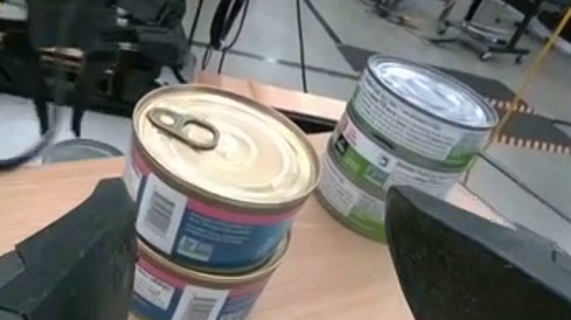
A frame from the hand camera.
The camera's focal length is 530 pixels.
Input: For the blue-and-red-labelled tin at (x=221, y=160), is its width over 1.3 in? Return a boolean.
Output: True
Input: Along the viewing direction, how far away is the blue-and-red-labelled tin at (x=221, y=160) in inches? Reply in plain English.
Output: Close to 8.7 in.
